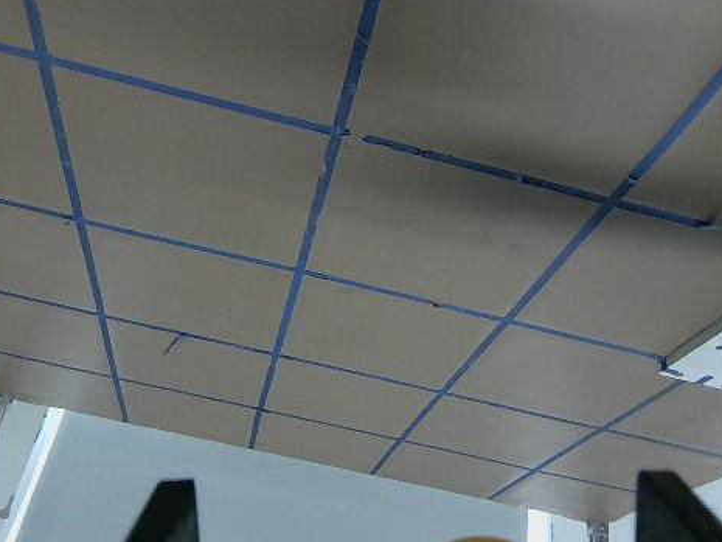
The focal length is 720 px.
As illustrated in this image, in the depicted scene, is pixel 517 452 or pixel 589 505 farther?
pixel 589 505

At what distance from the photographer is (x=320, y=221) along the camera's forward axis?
27.78 inches

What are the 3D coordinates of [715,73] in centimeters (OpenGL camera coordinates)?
(23.8, 13.3, -48.0)

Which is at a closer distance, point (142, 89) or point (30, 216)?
point (142, 89)

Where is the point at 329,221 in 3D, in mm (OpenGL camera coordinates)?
(-30, 49, -703)

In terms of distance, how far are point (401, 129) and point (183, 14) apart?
18.6 centimetres

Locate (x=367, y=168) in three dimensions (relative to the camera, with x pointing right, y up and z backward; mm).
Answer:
(5, 89, -623)

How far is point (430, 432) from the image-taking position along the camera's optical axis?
118.1 cm

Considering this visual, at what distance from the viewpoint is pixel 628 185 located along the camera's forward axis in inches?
23.29

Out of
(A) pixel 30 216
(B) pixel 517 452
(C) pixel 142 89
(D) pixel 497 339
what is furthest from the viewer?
(B) pixel 517 452

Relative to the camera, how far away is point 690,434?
3.345 feet

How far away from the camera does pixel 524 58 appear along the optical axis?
0.493 meters

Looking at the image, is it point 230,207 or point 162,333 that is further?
point 162,333

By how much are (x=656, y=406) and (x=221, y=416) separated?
71.3 cm

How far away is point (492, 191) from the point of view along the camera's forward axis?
0.624 m

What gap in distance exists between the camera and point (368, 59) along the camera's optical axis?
516 millimetres

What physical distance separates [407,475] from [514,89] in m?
1.031

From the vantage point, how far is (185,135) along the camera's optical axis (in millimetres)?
622

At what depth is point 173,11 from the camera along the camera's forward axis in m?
0.504

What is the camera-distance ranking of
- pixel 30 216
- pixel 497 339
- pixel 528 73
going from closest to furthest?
pixel 528 73 → pixel 30 216 → pixel 497 339

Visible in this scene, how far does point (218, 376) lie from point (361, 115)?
651mm

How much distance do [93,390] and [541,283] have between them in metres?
0.854

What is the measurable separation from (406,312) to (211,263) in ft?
0.750
